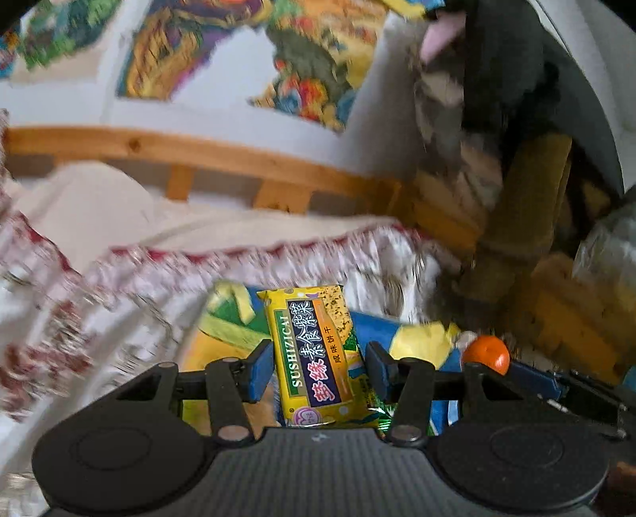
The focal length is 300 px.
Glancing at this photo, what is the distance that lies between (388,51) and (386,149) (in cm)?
26.9

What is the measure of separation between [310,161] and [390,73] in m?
0.322

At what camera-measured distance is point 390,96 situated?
2.056 feet

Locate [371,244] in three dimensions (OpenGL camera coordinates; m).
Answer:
(0.099, 0.062, -0.564)

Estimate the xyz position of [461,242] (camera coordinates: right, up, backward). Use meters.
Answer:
(0.302, 0.073, -0.579)

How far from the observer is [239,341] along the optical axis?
346mm

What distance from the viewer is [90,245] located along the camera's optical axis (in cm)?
35.5

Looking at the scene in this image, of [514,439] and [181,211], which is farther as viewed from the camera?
[181,211]

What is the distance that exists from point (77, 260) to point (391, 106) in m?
0.750

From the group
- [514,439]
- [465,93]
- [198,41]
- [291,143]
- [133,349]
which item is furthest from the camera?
[291,143]

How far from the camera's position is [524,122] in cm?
34.1

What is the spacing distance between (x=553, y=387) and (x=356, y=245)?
46.0 cm

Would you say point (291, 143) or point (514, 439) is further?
point (291, 143)

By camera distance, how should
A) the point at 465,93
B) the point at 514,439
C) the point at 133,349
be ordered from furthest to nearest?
1. the point at 465,93
2. the point at 133,349
3. the point at 514,439

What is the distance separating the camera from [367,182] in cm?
67.9

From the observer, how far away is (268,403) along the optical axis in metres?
0.261

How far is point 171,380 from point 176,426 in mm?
27

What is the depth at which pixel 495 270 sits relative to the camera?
1.236 feet

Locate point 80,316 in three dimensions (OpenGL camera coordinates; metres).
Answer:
(-0.292, -0.048, -0.268)

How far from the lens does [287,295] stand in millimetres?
178

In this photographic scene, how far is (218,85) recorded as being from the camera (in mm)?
484

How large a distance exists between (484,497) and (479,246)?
1.391ft

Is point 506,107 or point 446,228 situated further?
point 446,228
